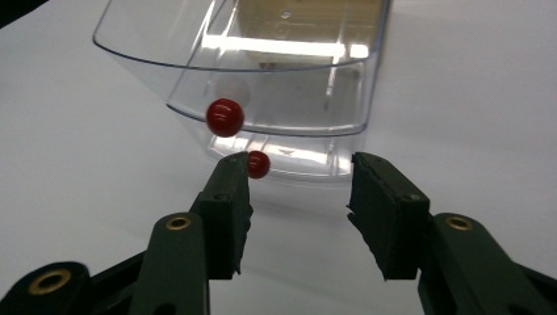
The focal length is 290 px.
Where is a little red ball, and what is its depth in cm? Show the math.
Pixel: (225, 113)
Edge pixels: (225, 99), (225, 137)
Span in pixels = 137 − 99 = 38 px
Physical span ≈ 1.7 cm
Depth = focal length × physical span / span in pixels = 290 × 1.7 / 38 = 13.0 cm
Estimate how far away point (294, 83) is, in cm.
26.9
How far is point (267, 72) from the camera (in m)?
0.280
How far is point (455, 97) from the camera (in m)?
0.235
